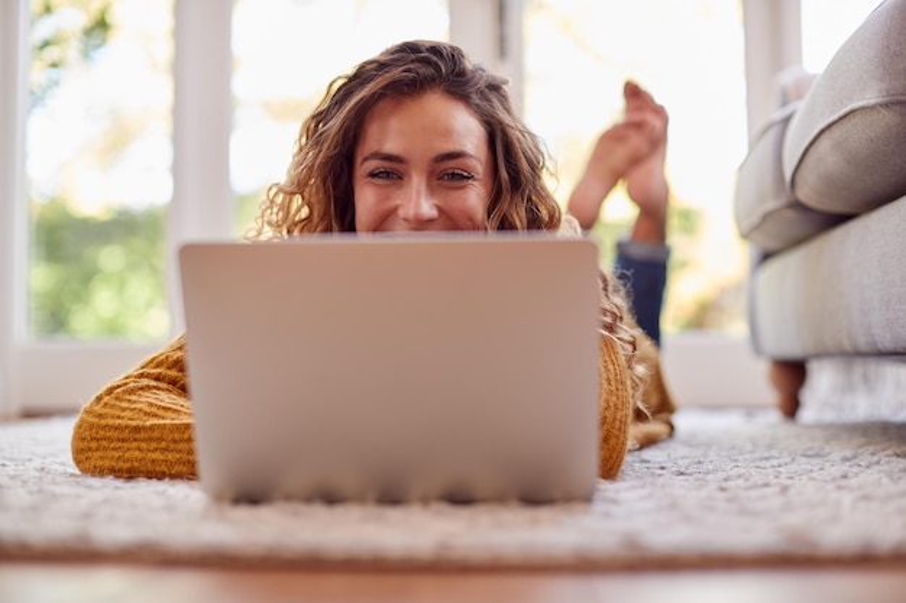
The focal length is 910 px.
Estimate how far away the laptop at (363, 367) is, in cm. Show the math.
Edges: (186, 367), (598, 367)
Real span ≈ 29.0 cm
Span in pixels = 598 - 186 = 412 px
Depth = focal length · real span / span in pixels = 910 · 29.0 / 412 = 64.1 cm
